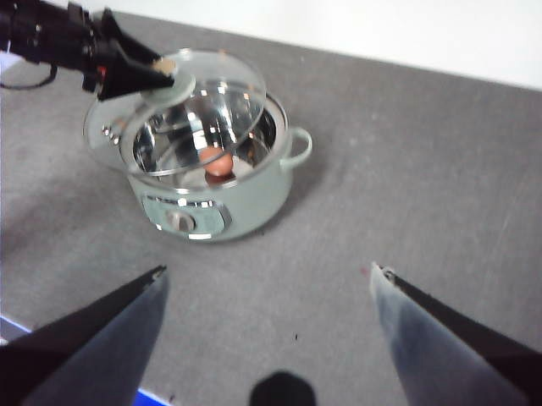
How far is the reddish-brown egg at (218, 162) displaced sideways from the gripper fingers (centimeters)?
8.2 to the left
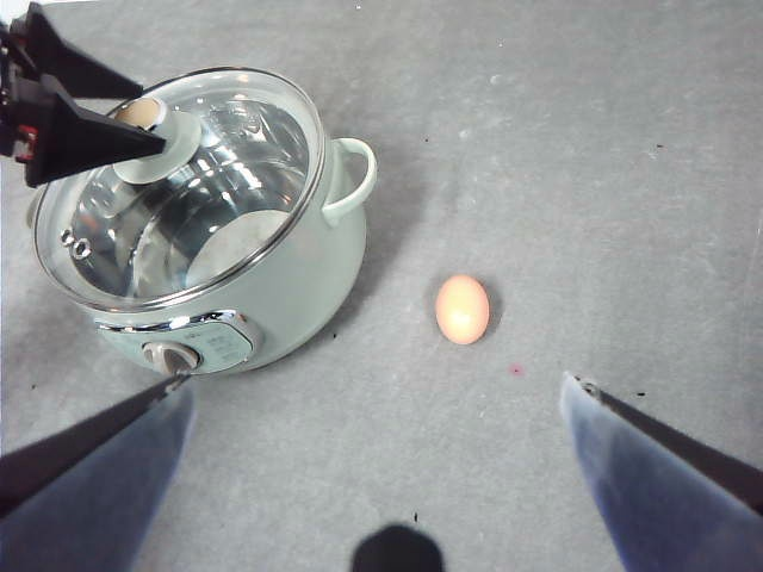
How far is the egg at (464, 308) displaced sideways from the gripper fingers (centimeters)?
5.8 to the right
